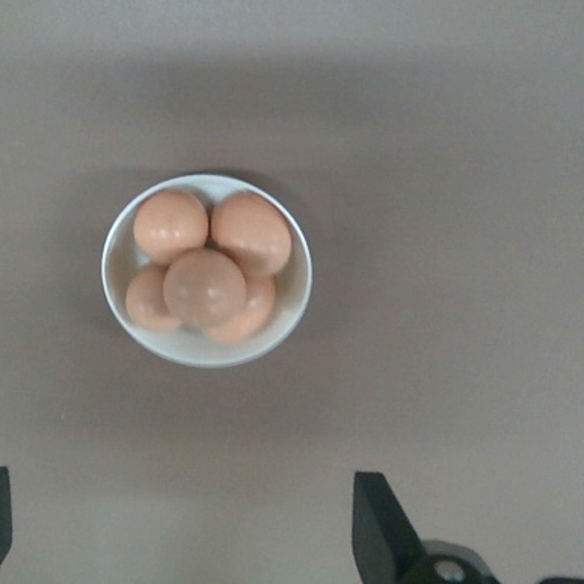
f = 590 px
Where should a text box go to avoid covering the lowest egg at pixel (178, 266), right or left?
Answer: right
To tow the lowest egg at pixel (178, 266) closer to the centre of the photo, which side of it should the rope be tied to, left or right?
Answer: right
